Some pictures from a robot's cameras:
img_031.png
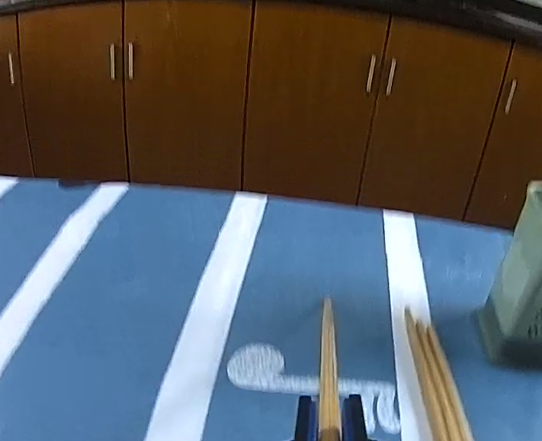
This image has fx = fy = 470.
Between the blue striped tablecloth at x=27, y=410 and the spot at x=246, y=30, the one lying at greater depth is the spot at x=246, y=30.
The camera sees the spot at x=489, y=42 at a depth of 120.8cm.
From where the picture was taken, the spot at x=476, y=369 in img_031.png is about 26.2cm away.
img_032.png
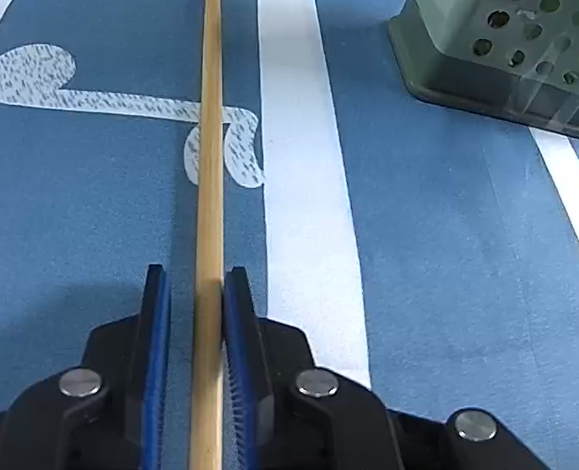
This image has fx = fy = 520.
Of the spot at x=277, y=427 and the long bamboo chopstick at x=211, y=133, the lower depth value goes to the spot at x=277, y=427.
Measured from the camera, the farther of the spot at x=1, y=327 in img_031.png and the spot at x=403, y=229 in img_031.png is the spot at x=403, y=229 in img_031.png.
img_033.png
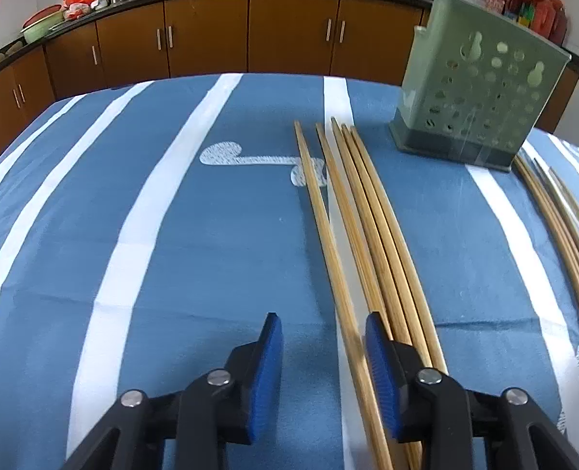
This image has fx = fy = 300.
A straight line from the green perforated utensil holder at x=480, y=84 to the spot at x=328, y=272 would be 19.1cm long.
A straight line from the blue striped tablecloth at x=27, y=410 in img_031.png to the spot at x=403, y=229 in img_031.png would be 32.2cm long.
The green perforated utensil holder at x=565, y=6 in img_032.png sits 16.9cm from the camera.
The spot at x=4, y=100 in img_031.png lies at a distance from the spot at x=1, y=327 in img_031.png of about 142.0cm.
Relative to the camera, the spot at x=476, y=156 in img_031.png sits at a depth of 139.9cm.
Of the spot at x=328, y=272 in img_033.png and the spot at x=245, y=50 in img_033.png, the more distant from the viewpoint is the spot at x=245, y=50 in img_033.png.
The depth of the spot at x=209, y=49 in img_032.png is 17.7cm.
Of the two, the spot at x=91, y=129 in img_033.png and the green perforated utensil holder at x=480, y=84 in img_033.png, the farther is the spot at x=91, y=129 in img_033.png.
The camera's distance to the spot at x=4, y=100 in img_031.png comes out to 138.2cm.
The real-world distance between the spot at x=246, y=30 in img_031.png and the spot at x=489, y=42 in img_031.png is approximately 69.7cm.
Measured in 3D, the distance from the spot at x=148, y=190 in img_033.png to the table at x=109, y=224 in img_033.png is 3.8cm.
